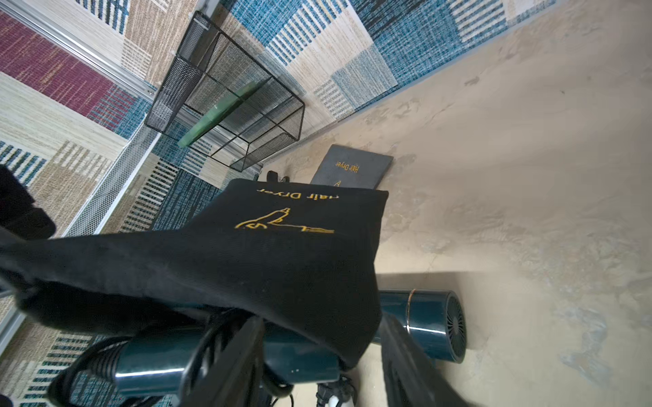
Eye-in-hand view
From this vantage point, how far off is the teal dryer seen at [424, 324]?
Approx. 24.8 cm.
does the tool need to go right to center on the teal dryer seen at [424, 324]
Yes.
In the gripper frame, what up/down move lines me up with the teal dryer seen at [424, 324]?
Down: 13.5 cm.
